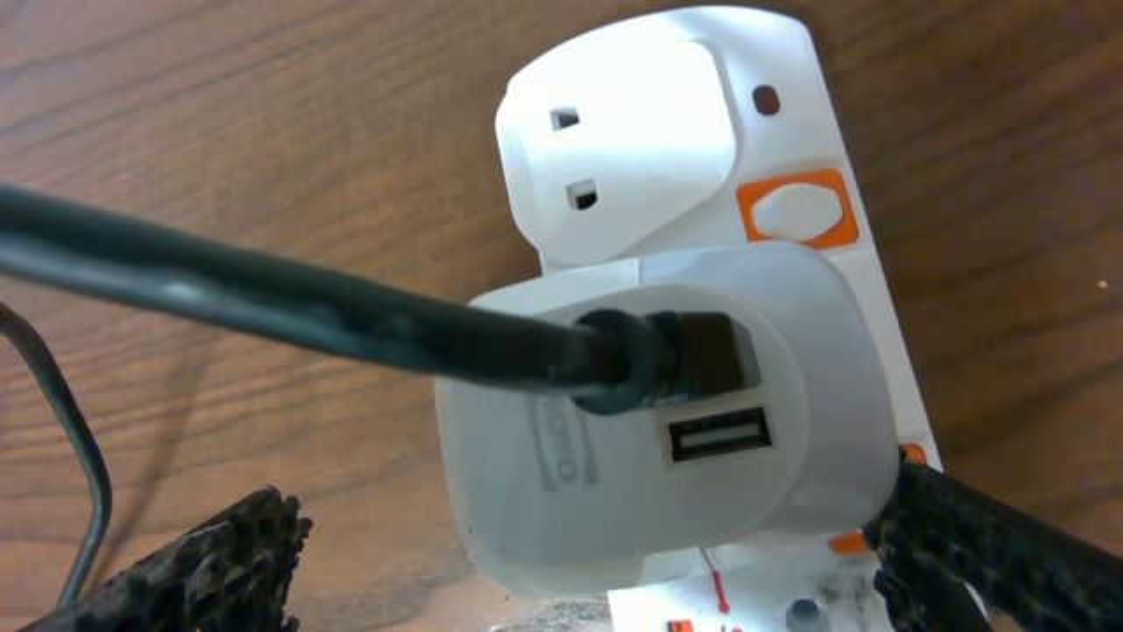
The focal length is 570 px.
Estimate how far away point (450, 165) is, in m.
0.162
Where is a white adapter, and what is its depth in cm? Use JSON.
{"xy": [593, 497], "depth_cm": 8.0}
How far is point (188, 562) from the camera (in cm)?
7.2
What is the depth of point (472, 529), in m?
0.086
